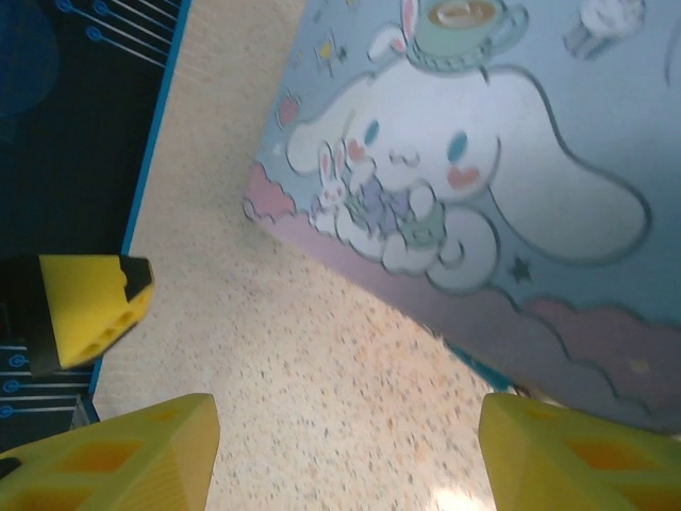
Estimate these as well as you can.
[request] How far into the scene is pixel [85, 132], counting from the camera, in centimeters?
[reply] It's roughly 58.3 cm from the lens.
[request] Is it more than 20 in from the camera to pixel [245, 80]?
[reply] Nope
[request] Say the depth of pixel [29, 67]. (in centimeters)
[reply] 53.1 cm from the camera.
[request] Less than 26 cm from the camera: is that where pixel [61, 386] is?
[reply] Nope
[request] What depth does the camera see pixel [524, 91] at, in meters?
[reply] The camera is 0.096 m from pixel [524, 91].
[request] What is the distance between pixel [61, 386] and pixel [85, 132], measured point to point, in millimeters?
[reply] Somewhere around 375 mm.
